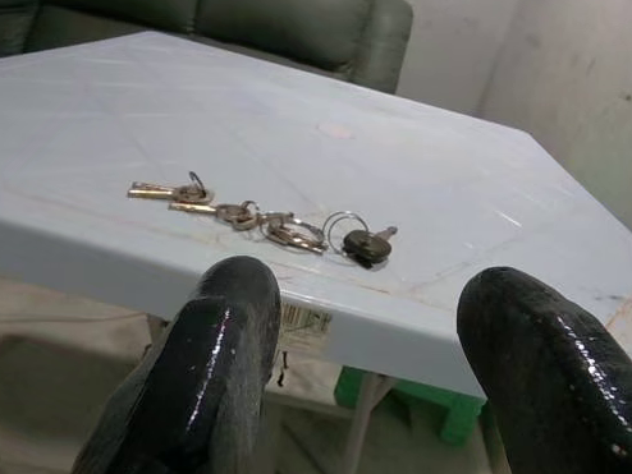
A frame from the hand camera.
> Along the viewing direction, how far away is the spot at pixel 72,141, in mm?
432mm
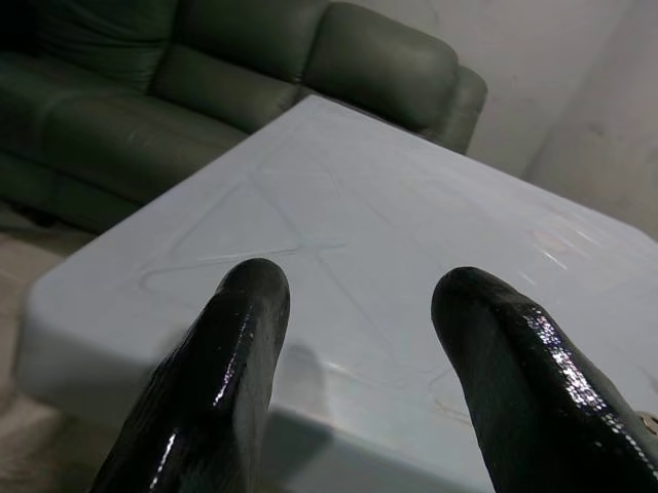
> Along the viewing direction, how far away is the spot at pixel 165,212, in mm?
242mm
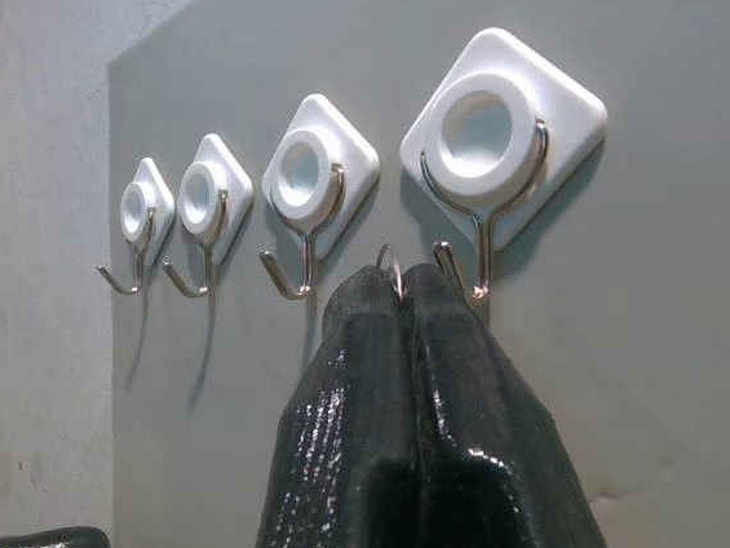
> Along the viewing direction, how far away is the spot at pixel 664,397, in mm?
99mm
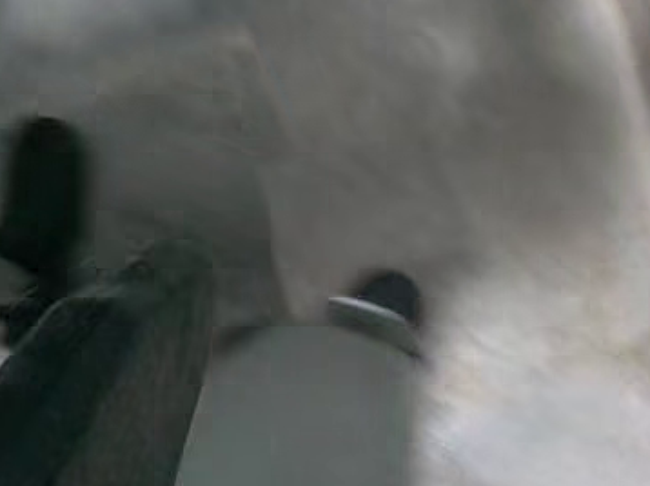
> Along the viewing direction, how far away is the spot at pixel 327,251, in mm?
601mm
